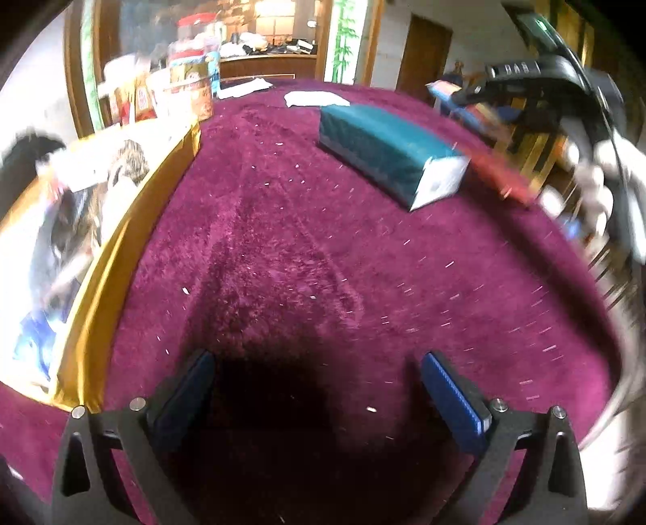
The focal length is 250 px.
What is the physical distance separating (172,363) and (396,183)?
0.209 metres

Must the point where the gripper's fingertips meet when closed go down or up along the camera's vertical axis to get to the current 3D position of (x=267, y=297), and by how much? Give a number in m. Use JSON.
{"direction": "up", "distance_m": 0.024}

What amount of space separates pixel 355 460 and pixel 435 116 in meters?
0.660

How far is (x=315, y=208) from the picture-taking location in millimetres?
188

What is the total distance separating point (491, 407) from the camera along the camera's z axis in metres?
0.061

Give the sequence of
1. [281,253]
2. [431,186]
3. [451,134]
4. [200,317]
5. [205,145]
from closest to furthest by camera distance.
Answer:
[200,317], [281,253], [431,186], [205,145], [451,134]

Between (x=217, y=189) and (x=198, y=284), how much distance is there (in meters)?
0.103

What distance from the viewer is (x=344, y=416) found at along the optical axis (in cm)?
10.1

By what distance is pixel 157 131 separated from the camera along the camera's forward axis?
0.625ft

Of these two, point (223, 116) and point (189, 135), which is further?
point (223, 116)

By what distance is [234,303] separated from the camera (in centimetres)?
13.2

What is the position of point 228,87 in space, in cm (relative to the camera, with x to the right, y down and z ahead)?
(-23.5, -49.6, 47.0)

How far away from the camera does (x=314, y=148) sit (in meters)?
0.260

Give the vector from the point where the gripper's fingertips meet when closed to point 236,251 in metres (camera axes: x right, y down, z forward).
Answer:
(-0.054, -0.052, 0.024)

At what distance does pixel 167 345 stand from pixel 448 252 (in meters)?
0.200

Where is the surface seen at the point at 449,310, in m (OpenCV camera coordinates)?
(0.083, 0.021, 0.141)

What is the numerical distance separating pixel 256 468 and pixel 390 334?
0.097 metres

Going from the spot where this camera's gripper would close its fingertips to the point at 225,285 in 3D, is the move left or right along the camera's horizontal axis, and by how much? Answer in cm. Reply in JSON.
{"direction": "left", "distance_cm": 5.5}

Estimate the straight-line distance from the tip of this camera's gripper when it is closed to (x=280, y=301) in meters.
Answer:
0.031

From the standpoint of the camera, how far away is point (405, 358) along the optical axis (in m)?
0.121

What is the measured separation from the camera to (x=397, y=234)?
178 millimetres

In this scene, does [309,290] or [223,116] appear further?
[223,116]

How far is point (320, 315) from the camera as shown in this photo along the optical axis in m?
0.133

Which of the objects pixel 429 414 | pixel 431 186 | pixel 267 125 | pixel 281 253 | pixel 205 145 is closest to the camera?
pixel 429 414

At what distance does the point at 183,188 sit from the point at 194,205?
0.037 m

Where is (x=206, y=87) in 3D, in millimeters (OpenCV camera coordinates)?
(-178, -303, 275)

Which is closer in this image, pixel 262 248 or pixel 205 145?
pixel 262 248
